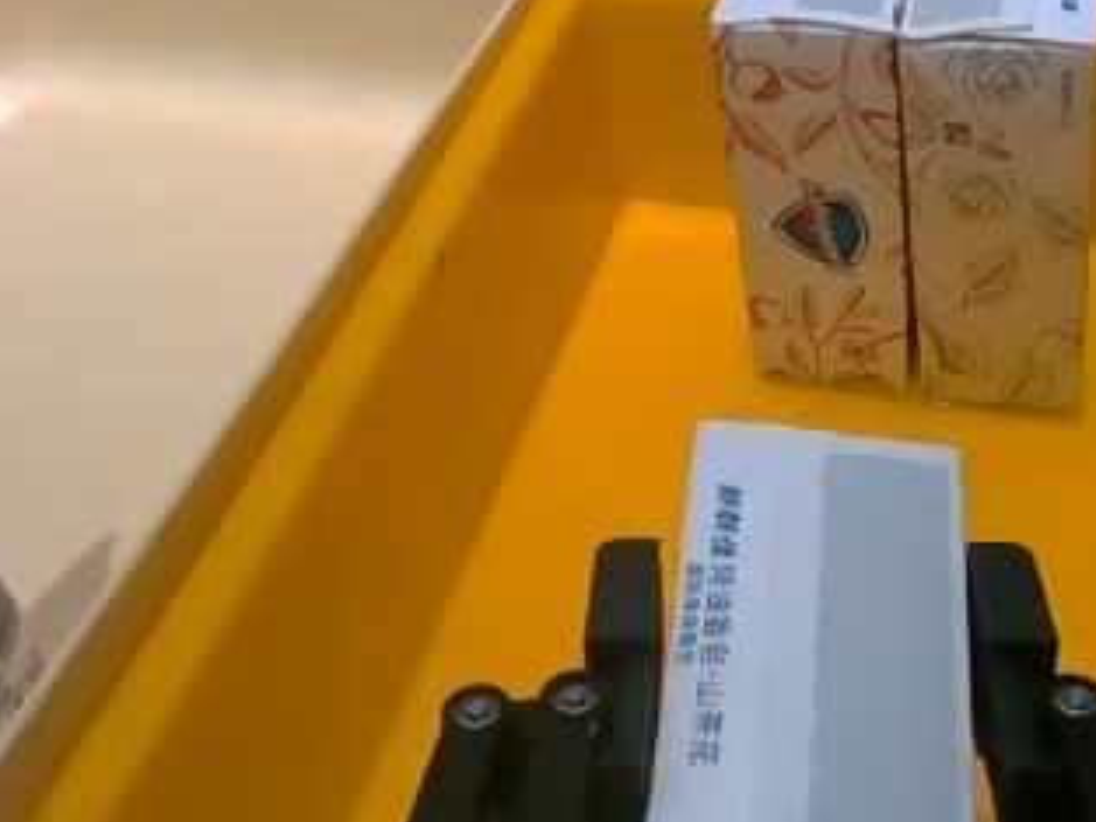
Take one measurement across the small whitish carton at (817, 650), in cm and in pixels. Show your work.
Real size ≈ 3.3 cm
Opposite edges: (671, 654), (969, 646)
Apparent size = √((969 - 671)² + (654 - 646)²) = 298 px
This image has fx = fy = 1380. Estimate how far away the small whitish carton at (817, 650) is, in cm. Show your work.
Depth = focal length × real size / apparent size = 1380 × 3.3 / 298 = 15.3 cm
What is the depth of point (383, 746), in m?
0.261
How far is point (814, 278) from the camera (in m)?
0.294
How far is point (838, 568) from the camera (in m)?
0.159
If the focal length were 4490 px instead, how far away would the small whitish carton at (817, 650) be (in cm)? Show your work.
Depth = focal length × real size / apparent size = 4490 × 3.3 / 298 = 49.7 cm
